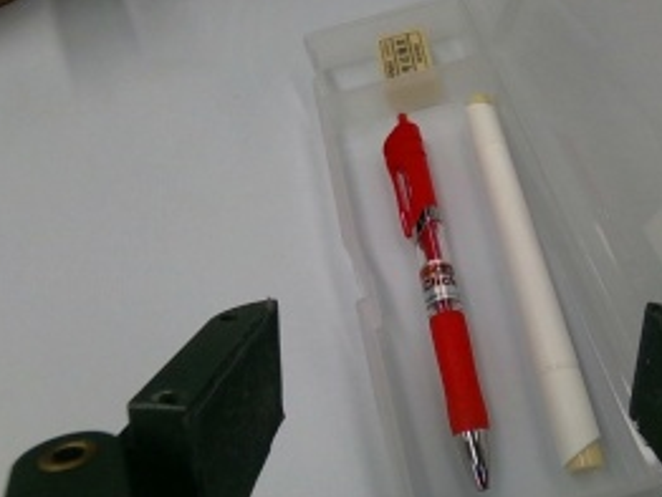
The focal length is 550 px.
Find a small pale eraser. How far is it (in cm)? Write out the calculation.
Position in the image: (408, 54)
Opposite edges: (386, 77), (432, 65)
Span in pixels = √((432 - 386)² + (77 - 65)²) = 48 px
Real span ≈ 2.0 cm
Depth = focal length · real span / span in pixels = 550 · 2.0 / 48 = 22.9 cm
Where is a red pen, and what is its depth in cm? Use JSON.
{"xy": [443, 296], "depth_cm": 17.7}
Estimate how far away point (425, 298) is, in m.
0.181
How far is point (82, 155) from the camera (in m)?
0.253
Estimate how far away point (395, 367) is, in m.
0.181
